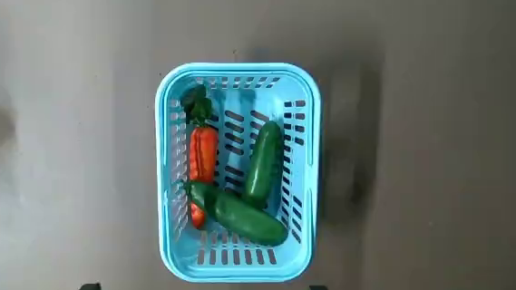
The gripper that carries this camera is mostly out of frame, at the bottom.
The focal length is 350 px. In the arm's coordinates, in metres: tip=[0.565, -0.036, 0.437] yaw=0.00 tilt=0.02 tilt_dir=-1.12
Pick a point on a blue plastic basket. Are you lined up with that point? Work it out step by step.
Blue plastic basket: pixel (248, 93)
Going straight down, the gripper lands at: (220, 164)
Error right in the image ≈ 0.047 m
Error up in the image ≈ 0.113 m
Image right, in the arm's axes = (cos(yaw), sin(yaw)) = (cos(0.00), sin(0.00)) = (1.000, 0.000)
Image up, in the arm's axes = (-sin(yaw), cos(yaw)) = (0.000, 1.000)
Move = error right · image right + error up · image up = 0.047 · (1.000, 0.000) + 0.113 · (0.000, 1.000) = (0.047, 0.113) m
New position = tip + move = (0.565, -0.036) + (0.047, 0.113) = (0.612, 0.077) m
Distance to move = √(0.047² + 0.113²) = 0.122 m
Lined up (within 0.02 m)? 0.122 ≥ 0.02, so no
